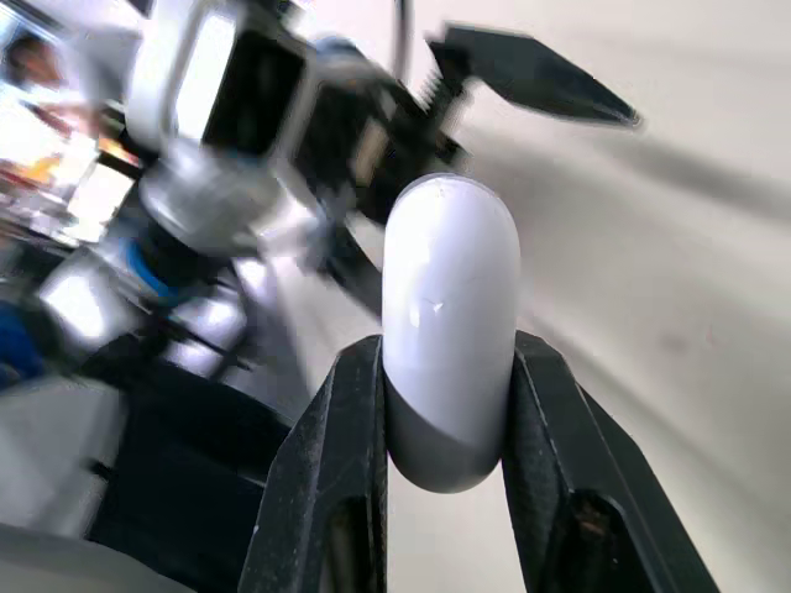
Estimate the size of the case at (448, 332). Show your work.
True size ≈ 4.9 cm
Endpoints: (441, 492), (455, 176)
Size in pixels = √((455 − 441)² + (492 − 176)²) = 316 px
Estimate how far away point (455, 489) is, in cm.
7.6
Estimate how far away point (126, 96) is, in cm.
14.5
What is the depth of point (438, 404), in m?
0.070
